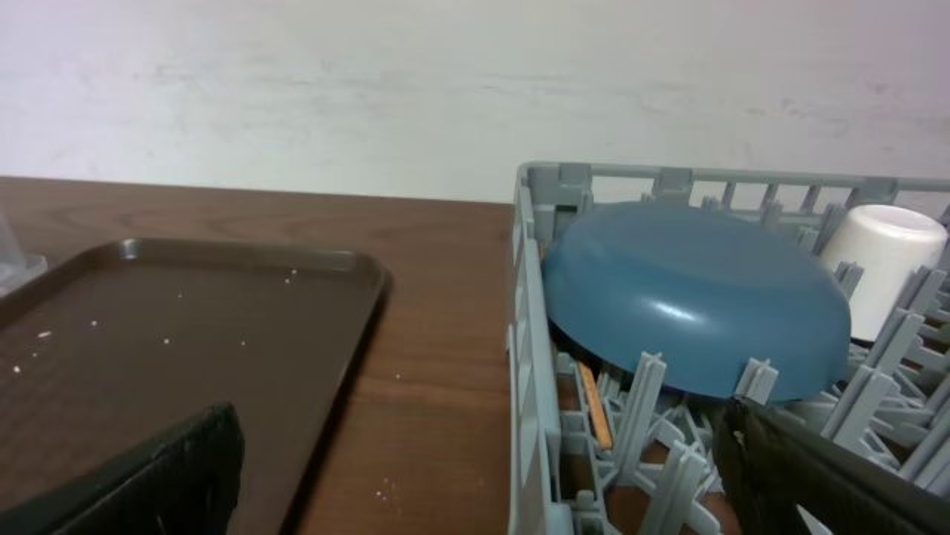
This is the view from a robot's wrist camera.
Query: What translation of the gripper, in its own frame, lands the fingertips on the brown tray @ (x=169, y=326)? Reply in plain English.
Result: In the tool frame, the offset from the fingertips to the brown tray @ (x=169, y=326) is 242 mm to the left, 132 mm down and 254 mm forward.
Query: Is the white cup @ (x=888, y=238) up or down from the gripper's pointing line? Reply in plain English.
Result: For pointing at the white cup @ (x=888, y=238), the required vertical shift in the gripper's frame is down.
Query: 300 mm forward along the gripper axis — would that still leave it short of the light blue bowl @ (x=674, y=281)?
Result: No.
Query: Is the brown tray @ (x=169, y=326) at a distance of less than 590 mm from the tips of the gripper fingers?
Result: Yes.
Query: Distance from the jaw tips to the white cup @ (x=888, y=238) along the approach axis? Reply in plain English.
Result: The approach-axis offset between the TCP and the white cup @ (x=888, y=238) is 235 mm.
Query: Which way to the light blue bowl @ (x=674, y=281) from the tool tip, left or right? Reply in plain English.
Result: Measured against the claw, the light blue bowl @ (x=674, y=281) lies right.
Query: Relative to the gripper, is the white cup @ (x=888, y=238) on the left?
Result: No.
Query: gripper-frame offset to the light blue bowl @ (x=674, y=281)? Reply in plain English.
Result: In the gripper's frame, the offset from the fingertips to the light blue bowl @ (x=674, y=281) is 112 mm to the right, 48 mm down and 169 mm forward.
